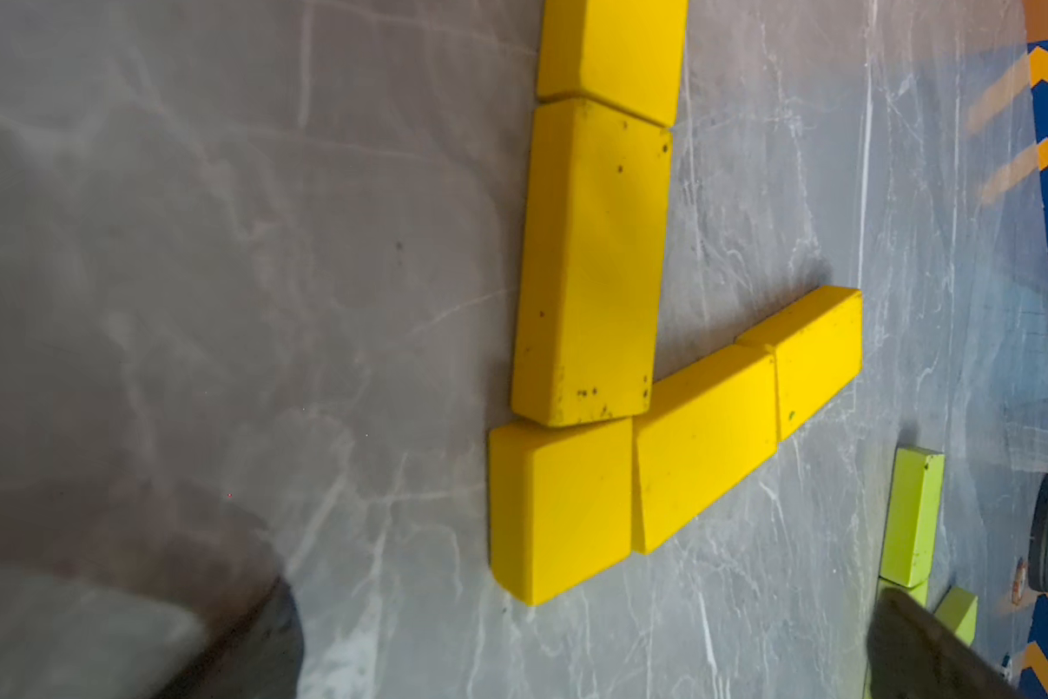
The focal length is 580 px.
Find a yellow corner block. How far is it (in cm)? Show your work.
Position in the image: (559, 501)
Edges: (560, 429), (560, 594)
Size in the image = 594 - 429 = 165 px
Real size ~ 3.2 cm
Depth = focal length * real size / size in the image = 580 * 3.2 / 165 = 11.2 cm
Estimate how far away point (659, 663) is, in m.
0.167
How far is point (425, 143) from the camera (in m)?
0.105
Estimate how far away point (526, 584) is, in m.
0.113
